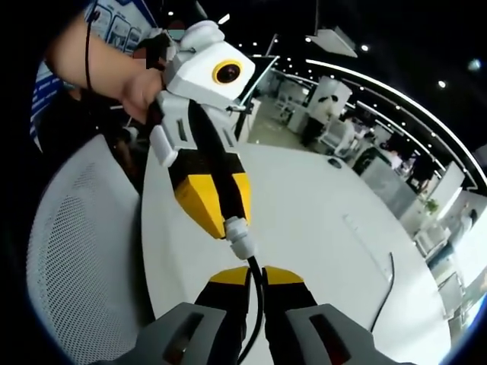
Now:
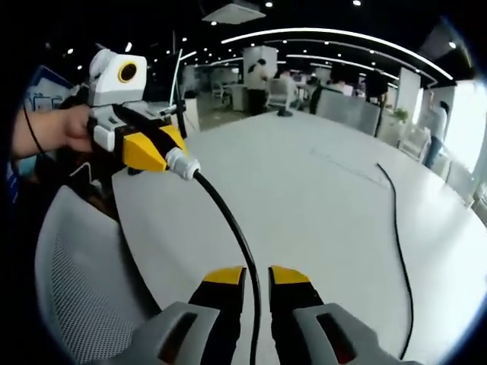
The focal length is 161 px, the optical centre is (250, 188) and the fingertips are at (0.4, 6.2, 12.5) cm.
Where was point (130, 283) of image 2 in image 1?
[129, 268]
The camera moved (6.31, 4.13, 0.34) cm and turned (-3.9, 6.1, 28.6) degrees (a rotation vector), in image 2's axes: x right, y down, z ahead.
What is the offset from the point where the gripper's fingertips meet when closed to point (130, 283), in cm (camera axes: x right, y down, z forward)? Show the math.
Same point in image 1: (129, 268)
Lens distortion: too large to triangulate
Depth by eye ≈ 17.6 cm
Right of the camera ≈ -20.0 cm
Down from the camera ≈ 15.7 cm
From the fingertips = (right, down, depth) - fingertips = (-20.0, 15.7, 17.6) - (0.4, 6.2, 12.5) = (-20.4, 9.5, 5.1) cm
Between the fingers? no
